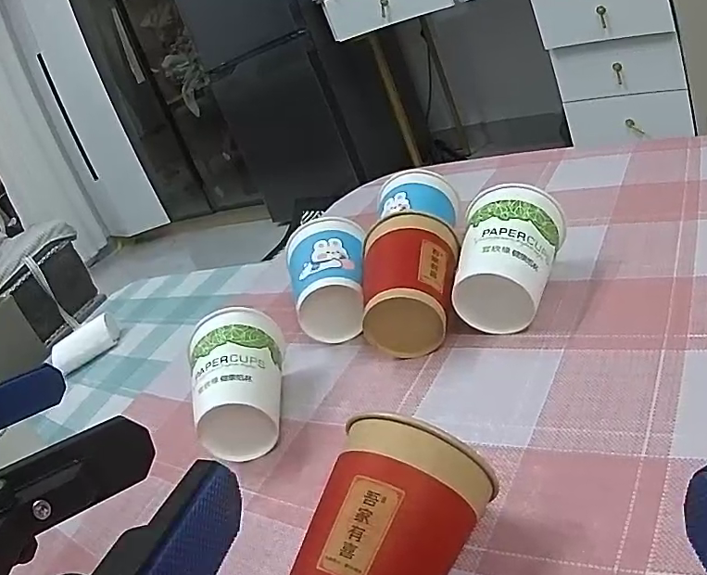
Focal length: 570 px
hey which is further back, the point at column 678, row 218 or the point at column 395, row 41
point at column 395, row 41
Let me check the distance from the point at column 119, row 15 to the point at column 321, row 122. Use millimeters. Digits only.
1492
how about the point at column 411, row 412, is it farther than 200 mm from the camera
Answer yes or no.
yes
